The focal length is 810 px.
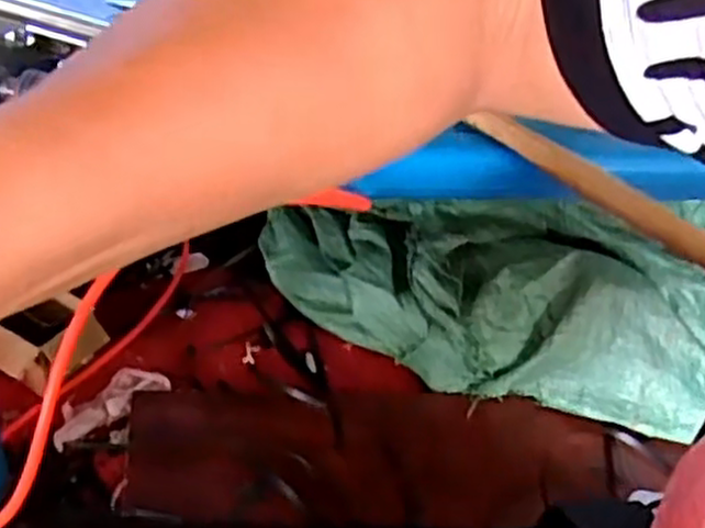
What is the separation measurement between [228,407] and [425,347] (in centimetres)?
24.9

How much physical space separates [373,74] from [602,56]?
2.38 inches

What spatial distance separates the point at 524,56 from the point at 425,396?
2.665 feet

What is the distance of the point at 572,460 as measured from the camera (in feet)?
3.175

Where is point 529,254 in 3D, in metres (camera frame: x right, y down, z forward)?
(0.234, -0.015, 1.092)

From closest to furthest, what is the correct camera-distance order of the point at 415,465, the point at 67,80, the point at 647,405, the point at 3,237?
the point at 3,237 → the point at 67,80 → the point at 415,465 → the point at 647,405

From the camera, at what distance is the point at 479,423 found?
99.7 centimetres

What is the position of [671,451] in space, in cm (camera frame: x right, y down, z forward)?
(38.2, 22.4, 102.0)

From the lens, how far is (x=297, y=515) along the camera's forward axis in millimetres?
857

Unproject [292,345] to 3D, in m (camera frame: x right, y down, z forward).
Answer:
(-0.079, 0.104, 1.056)

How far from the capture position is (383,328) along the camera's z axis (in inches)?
40.34

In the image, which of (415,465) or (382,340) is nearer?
(415,465)

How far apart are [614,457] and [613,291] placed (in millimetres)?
192

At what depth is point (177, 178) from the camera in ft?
0.634

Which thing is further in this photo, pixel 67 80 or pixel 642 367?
pixel 642 367

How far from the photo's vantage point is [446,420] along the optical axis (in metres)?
0.993

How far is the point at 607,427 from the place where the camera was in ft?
3.322

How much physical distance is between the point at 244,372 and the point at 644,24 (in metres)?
0.869

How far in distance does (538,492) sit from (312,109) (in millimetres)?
805

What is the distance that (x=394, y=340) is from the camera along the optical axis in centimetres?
102.2

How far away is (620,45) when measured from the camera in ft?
0.682

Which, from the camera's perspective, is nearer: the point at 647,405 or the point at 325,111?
the point at 325,111

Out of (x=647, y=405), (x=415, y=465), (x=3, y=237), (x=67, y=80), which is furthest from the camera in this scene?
(x=647, y=405)
